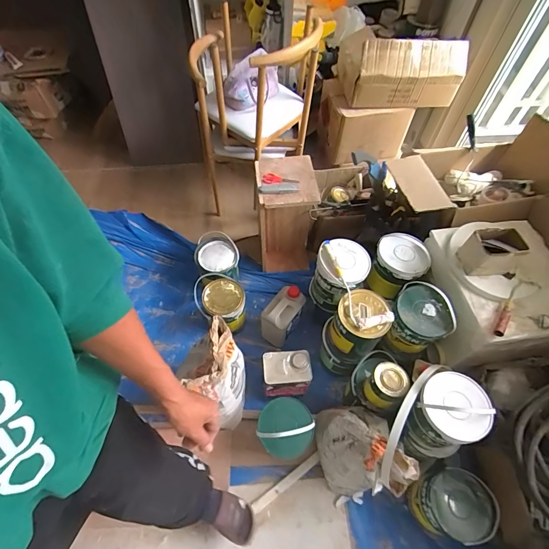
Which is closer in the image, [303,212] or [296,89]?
[303,212]

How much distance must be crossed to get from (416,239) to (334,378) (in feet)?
2.187

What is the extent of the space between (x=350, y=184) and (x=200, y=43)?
975 mm

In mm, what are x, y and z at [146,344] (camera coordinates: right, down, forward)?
(-190, 104, 508)

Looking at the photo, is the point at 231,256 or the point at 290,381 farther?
the point at 231,256

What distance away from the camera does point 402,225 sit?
1395mm

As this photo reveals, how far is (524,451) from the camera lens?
2.881ft

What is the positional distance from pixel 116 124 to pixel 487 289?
2533mm

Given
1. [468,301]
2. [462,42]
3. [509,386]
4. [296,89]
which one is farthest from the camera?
[296,89]

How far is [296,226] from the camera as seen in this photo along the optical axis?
1642 mm

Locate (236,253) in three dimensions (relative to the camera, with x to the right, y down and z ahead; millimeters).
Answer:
(-169, -95, 1535)

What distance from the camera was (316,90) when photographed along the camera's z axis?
185.4 centimetres

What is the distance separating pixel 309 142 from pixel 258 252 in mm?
749

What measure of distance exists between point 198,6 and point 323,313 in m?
1.484

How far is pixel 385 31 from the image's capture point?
6.216 feet

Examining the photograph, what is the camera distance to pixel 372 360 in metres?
1.224

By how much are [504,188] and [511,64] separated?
3.119 feet

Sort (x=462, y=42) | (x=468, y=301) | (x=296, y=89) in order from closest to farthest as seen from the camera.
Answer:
(x=468, y=301) < (x=462, y=42) < (x=296, y=89)

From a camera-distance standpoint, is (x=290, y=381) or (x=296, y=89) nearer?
(x=290, y=381)

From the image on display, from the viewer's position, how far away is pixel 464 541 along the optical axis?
3.122 ft

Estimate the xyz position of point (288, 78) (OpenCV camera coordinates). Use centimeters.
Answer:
(7.1, -100.8, 175.4)

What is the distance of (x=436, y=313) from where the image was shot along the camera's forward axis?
108.5 centimetres

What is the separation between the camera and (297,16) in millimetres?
2010
